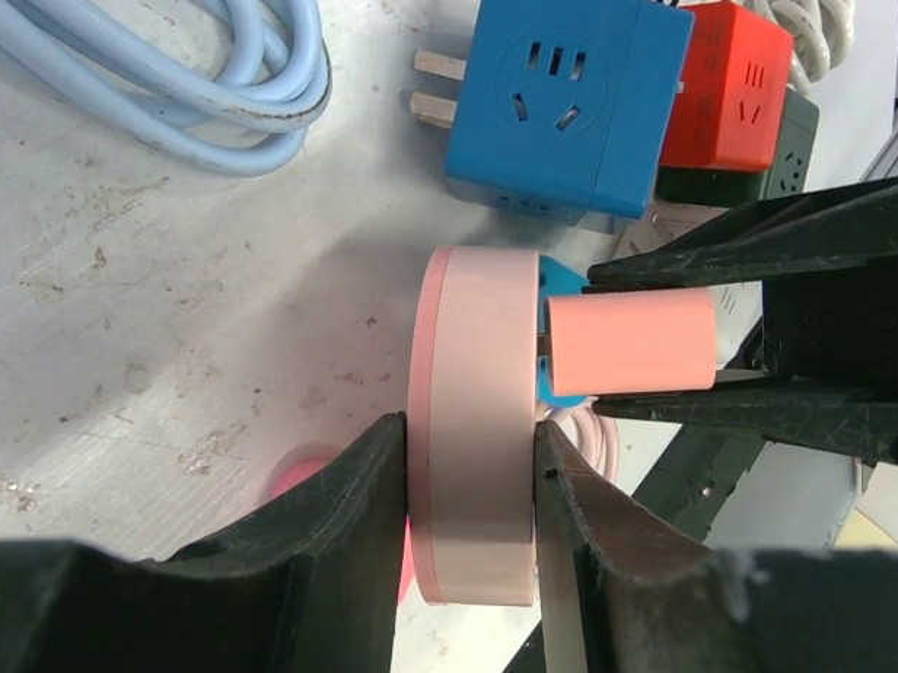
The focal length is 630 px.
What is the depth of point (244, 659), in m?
0.06
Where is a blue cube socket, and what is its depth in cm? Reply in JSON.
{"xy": [575, 64], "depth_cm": 17.4}
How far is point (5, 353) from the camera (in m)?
0.15
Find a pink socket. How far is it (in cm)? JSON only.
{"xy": [471, 360], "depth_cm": 13.8}
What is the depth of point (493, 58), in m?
0.17
